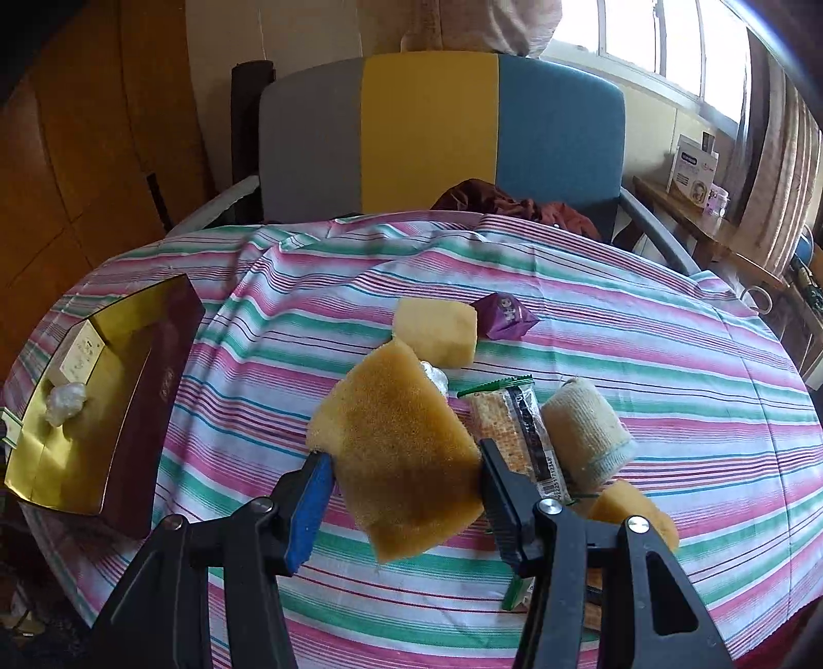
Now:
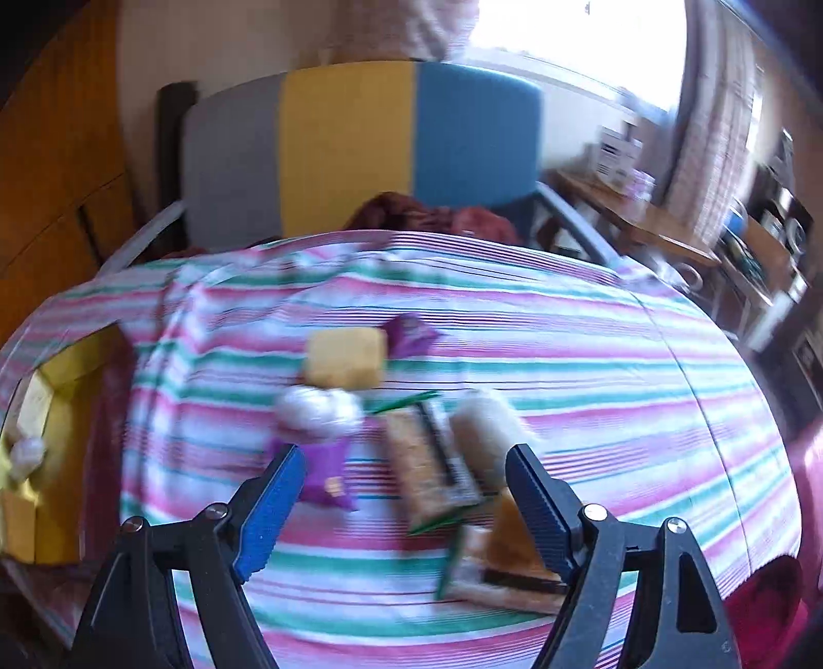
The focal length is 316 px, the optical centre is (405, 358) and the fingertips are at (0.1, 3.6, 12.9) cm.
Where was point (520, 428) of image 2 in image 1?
[619, 427]
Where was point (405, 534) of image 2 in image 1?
[481, 531]
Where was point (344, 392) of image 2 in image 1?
[429, 367]
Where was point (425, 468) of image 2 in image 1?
[513, 458]
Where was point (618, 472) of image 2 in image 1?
[695, 489]
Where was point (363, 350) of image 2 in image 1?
[454, 324]
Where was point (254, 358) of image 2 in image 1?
[331, 324]
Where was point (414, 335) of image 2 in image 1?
[506, 317]
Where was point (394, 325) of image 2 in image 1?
[486, 304]
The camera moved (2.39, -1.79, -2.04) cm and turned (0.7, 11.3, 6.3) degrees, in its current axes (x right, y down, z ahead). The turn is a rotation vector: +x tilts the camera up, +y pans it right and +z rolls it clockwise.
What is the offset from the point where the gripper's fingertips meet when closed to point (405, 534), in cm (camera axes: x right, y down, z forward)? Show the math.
Match in image 1: (481, 531)
Lens distortion: too large to triangulate
Depth ≈ 19.5 cm
Right of the camera ≈ 0.0 cm
Down from the camera ≈ 12.2 cm
Offset = (right, down, depth) − fingertips = (0.0, 12.2, 19.5) − (0.1, 3.6, 12.9) = (-0.1, 8.6, 6.6) cm
Between the fingers? no
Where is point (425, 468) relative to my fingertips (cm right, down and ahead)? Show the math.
Match in image 1: (513, 458)
Lens distortion: too large to triangulate
Depth ≈ 21.1 cm
Right of the camera ≈ 1.4 cm
Down from the camera ≈ 7.6 cm
Offset = (right, down, depth) − fingertips = (1.4, 7.6, 21.1) − (0.1, 3.6, 12.9) = (1.3, 4.0, 8.2) cm
Between the fingers? no
